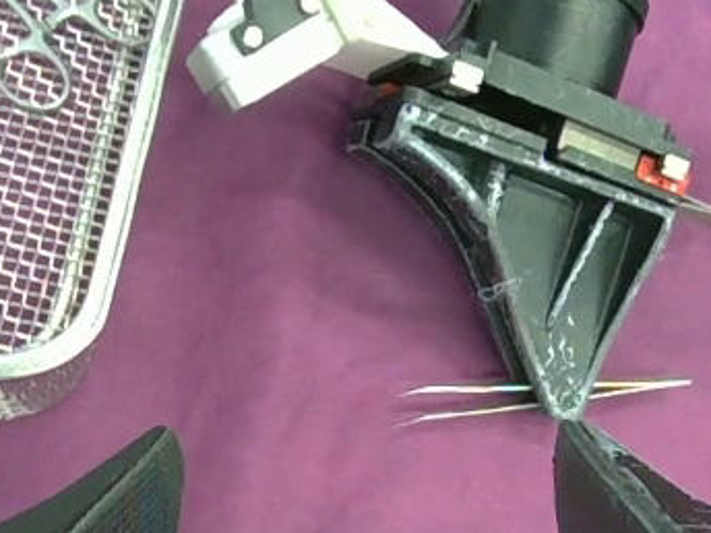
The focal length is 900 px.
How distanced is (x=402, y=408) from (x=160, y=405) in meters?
0.083

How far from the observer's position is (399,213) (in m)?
0.343

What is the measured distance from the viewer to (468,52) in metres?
0.258

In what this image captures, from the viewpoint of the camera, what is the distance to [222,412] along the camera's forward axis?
294mm

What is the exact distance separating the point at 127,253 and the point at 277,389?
0.070 m

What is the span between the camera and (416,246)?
339 mm

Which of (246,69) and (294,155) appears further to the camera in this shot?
(294,155)

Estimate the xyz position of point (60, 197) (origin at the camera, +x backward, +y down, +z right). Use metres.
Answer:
(-0.315, -0.024, -0.103)

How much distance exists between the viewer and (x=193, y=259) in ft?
1.030

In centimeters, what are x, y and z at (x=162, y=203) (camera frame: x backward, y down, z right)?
(-32.0, -2.2, -6.8)

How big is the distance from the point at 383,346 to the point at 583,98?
0.109m

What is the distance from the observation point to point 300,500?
0.288 metres

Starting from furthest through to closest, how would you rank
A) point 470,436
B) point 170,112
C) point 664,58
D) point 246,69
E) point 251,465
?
point 664,58 → point 170,112 → point 470,436 → point 251,465 → point 246,69

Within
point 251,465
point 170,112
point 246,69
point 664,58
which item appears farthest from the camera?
point 664,58

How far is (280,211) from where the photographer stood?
330mm

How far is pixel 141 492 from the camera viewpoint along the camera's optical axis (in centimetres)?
11.8

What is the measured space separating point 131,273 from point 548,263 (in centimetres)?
14.1

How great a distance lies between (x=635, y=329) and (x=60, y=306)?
21.4 centimetres

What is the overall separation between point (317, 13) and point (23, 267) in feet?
0.421

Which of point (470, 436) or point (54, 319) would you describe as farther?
point (470, 436)

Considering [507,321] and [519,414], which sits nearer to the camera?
[507,321]

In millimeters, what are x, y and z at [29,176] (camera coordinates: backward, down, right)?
(-313, -31, -113)

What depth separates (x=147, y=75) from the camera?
26.4 cm
